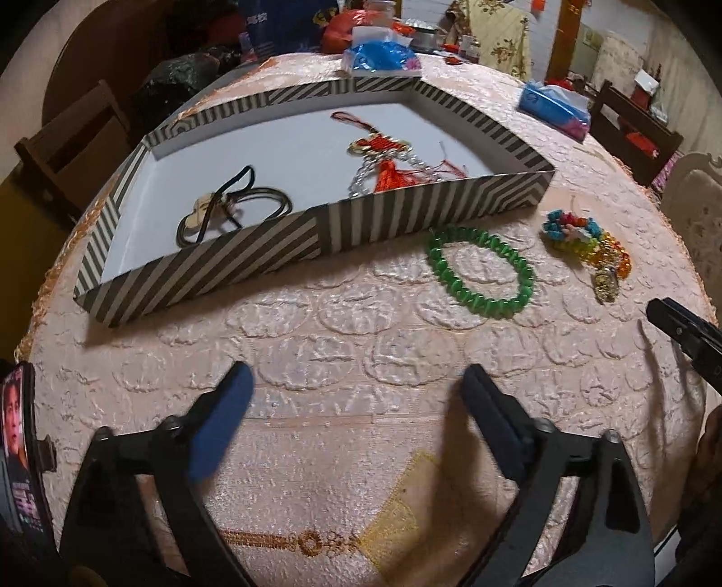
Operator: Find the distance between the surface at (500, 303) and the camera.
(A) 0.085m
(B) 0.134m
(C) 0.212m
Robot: B
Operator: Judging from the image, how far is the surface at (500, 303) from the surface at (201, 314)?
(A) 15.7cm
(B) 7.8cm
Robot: A
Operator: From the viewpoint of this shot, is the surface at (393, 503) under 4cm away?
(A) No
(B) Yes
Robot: A
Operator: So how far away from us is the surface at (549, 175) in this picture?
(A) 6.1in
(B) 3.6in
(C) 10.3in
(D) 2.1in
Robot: A
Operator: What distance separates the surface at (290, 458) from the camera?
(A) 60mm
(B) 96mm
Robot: B
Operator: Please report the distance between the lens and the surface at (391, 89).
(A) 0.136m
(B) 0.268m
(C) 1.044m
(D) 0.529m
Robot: B
